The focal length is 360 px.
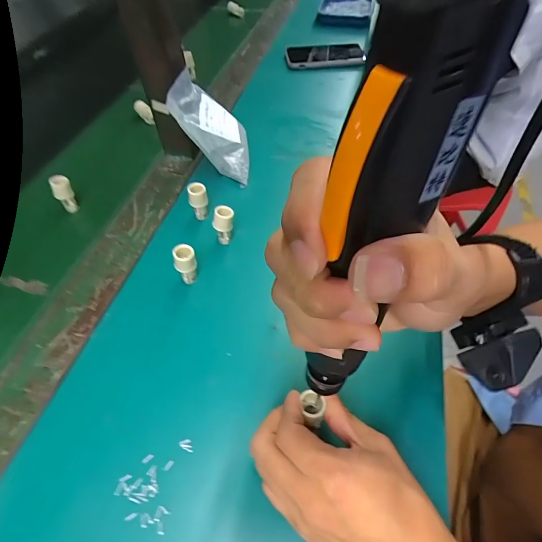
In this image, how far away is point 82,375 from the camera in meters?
0.297

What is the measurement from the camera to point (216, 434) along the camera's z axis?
0.274 metres

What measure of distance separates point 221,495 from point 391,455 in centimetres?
12.2

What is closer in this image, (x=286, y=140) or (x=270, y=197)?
(x=270, y=197)

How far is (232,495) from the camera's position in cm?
25.3

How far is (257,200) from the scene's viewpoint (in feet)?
1.439

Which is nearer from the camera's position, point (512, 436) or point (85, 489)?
point (85, 489)

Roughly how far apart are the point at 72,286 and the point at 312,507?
0.295 meters

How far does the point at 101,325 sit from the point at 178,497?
161 millimetres

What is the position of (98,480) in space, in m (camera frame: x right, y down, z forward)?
(-0.122, 0.148, 0.252)

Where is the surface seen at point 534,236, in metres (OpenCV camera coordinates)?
(0.198, -0.026, 0.268)

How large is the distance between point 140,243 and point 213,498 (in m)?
0.253

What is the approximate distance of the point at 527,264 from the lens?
0.226 metres

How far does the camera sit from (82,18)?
558 mm

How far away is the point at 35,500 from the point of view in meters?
0.243

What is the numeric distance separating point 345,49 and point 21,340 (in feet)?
2.234

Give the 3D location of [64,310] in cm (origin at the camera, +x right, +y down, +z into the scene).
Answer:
(-19.4, 3.7, 33.5)

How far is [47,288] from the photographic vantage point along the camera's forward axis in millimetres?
364

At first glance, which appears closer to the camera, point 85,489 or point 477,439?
point 85,489

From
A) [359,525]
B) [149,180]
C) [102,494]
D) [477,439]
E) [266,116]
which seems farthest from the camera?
[266,116]

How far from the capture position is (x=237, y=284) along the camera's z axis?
0.361 meters

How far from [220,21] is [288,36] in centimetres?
21.0

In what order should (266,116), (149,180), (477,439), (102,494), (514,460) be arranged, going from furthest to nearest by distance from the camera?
(266,116)
(149,180)
(477,439)
(514,460)
(102,494)
